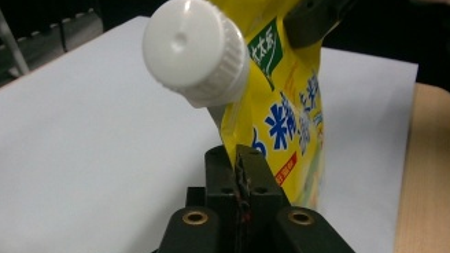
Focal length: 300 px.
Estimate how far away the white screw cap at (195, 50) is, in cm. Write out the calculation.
Actual span ≈ 3.3 cm
Endpoints: (149, 19), (245, 83)
Span in pixels = sqrt((245 - 149)^2 + (83 - 19)^2) = 115 px
Depth = focal length * actual span / span in pixels = 300 * 3.3 / 115 = 8.6 cm
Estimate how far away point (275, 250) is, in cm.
7.9
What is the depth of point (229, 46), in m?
0.080
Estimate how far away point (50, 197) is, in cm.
27.3
